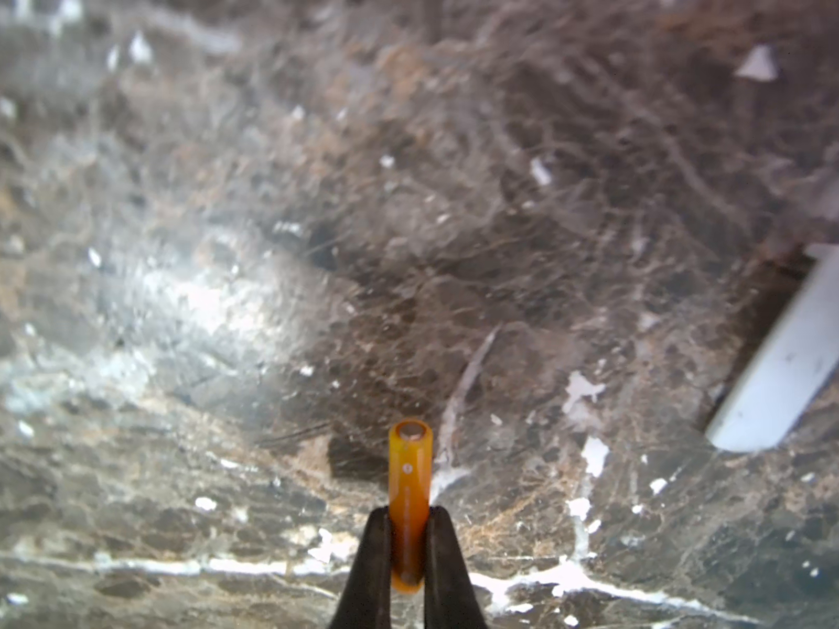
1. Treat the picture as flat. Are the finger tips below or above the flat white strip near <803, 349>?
Below
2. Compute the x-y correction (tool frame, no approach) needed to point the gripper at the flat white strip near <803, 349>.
109 mm to the right, 40 mm up
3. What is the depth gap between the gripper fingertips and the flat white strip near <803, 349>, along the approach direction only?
Approx. 20 mm
